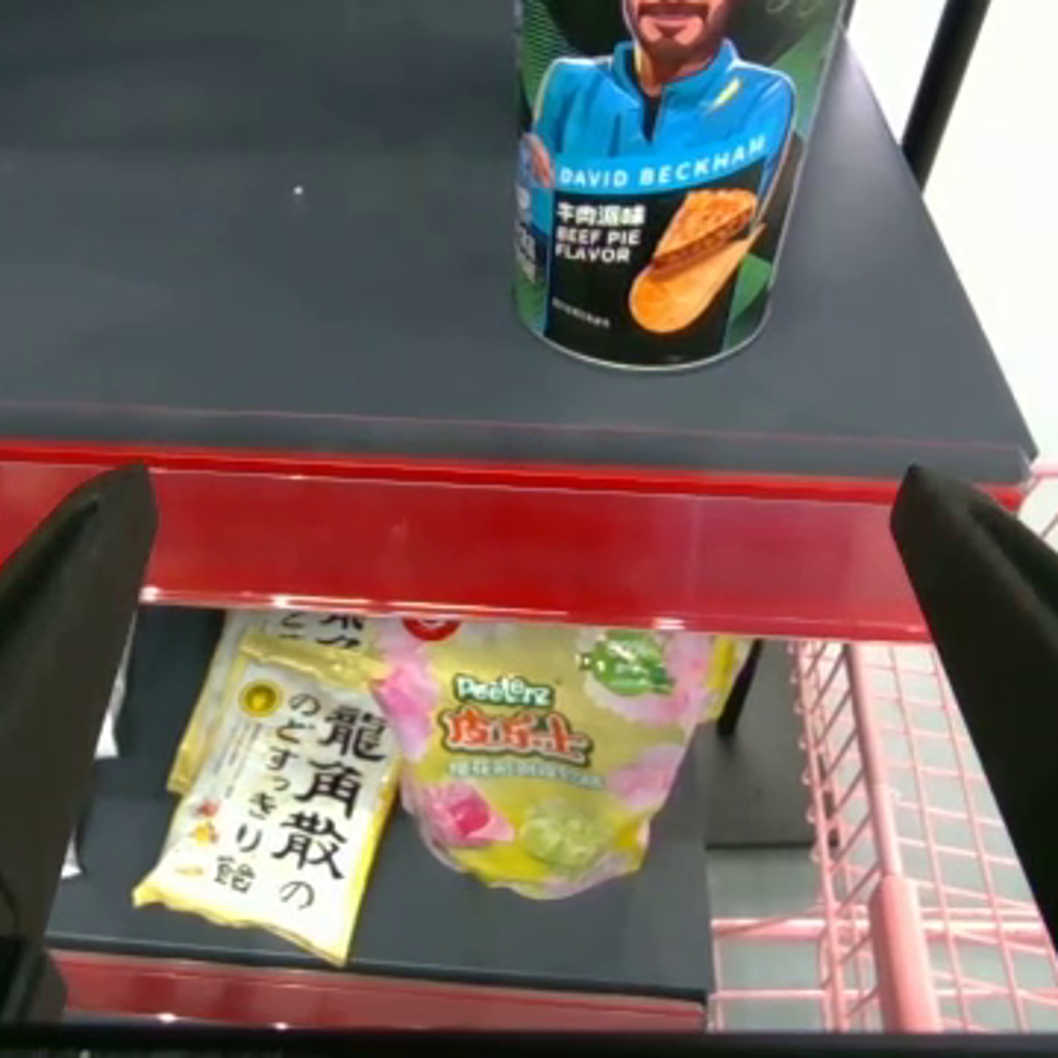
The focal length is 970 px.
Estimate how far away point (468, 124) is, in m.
0.330
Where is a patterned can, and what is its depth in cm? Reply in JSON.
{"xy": [668, 83], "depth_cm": 18.5}
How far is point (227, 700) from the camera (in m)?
0.624
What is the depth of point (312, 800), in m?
0.583
